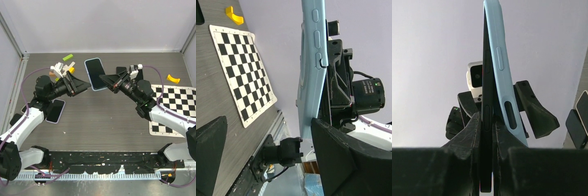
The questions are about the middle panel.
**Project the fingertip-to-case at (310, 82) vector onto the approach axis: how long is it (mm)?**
8

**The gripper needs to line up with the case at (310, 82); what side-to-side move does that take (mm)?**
31 right

